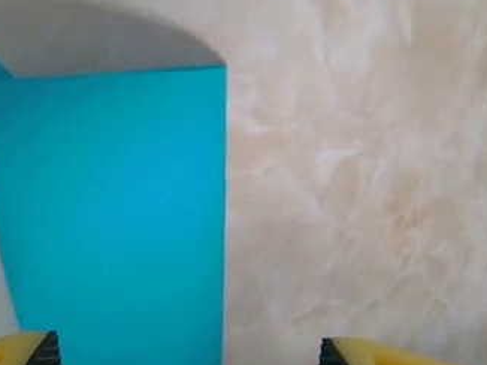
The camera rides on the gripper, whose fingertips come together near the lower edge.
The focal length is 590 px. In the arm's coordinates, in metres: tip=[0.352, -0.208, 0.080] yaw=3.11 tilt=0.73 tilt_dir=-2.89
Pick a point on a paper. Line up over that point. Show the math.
Paper: pixel (103, 165)
Spot straight below the gripper: (11, 232)
Gap right in the picture ≈ 0.027 m
Gap up in the picture ≈ 0.013 m
Picture right, in the arm's axes = (cos(yaw), sin(yaw)) = (cos(3.11), sin(3.11)) = (-1.000, 0.032)
Picture up, in the arm's axes = (-sin(yaw), cos(yaw)) = (-0.032, -1.000)
Move = gap right · picture right + gap up · picture up = 0.027 · (-1.000, 0.032) + 0.013 · (-0.032, -1.000) = (-0.027, -0.012) m
New position = tip + move = (0.352, -0.208) + (-0.027, -0.012) = (0.325, -0.220) m
Length of the move = √((-0.027)² + (-0.012)²) = 0.030 m
Lined up already (within 0.02 m)? 0.030 ≥ 0.02, so no
